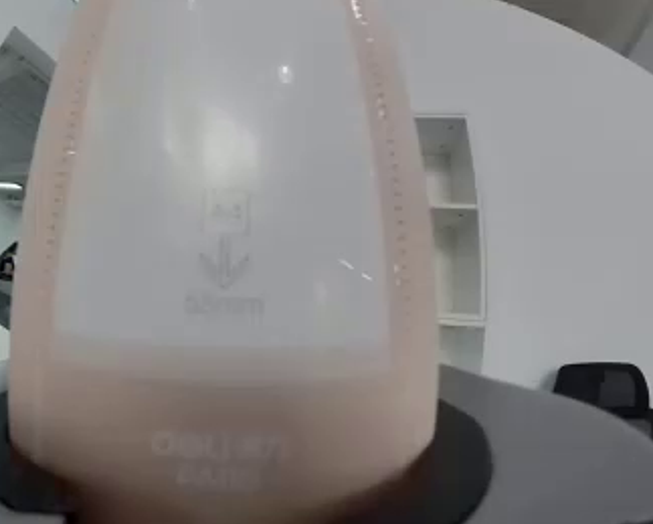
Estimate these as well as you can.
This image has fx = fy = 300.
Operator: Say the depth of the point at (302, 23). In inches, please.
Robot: It's 2.9 in away.
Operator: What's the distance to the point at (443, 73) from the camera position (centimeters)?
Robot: Its depth is about 116.0 cm.
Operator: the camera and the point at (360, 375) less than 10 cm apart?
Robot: yep
